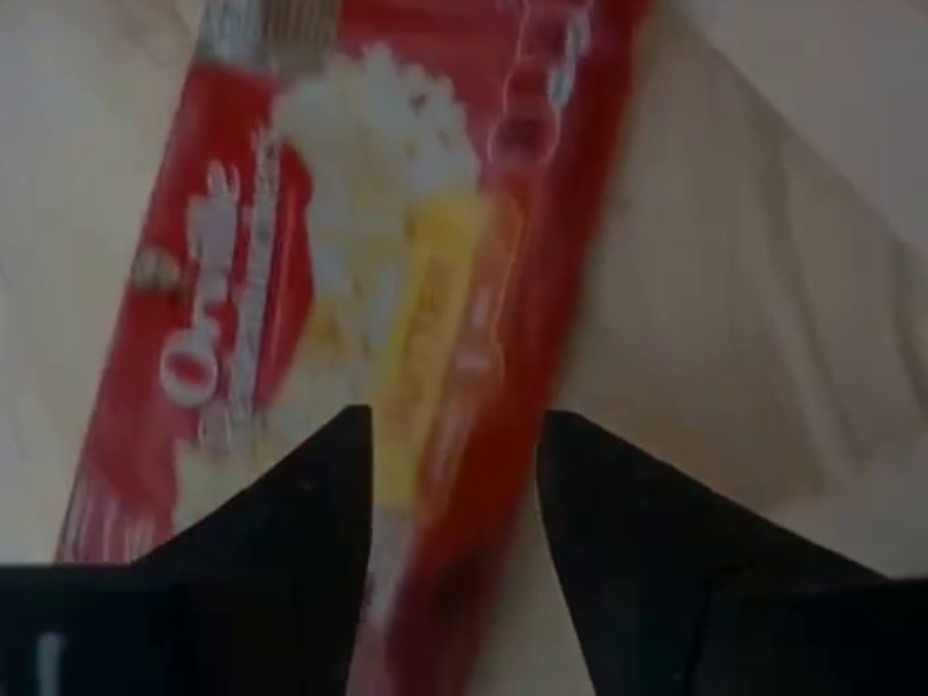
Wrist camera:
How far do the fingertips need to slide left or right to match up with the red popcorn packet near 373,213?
Roughly 1.7 cm to the left.
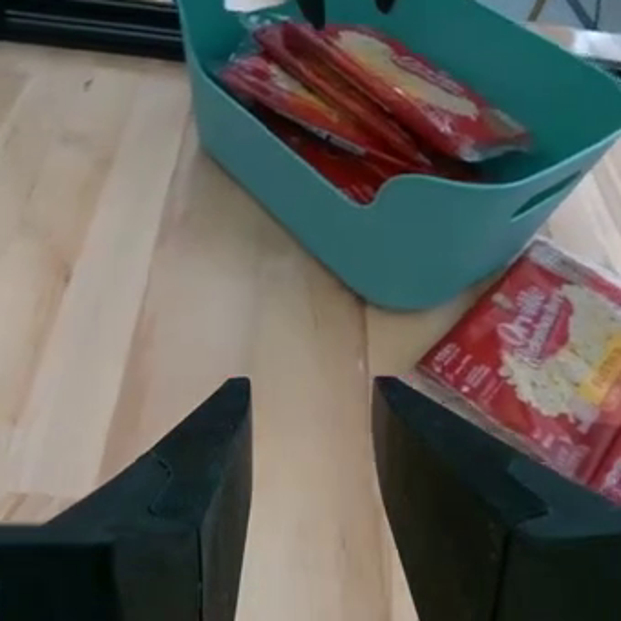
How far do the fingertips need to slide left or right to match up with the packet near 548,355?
Roughly 15.7 cm to the right.
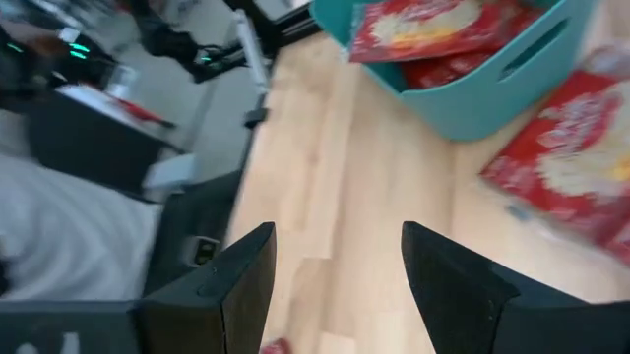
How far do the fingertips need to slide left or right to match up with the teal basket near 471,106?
Roughly 12.2 cm to the right.
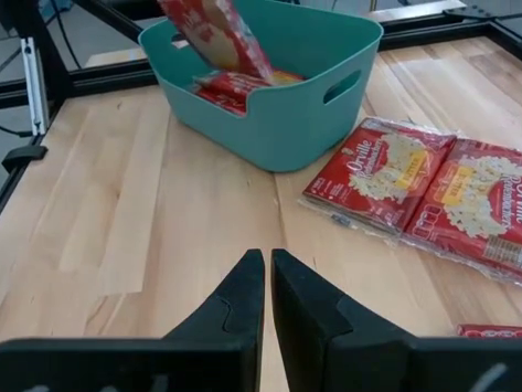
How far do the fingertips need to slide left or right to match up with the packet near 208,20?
Roughly 4.0 cm to the left.
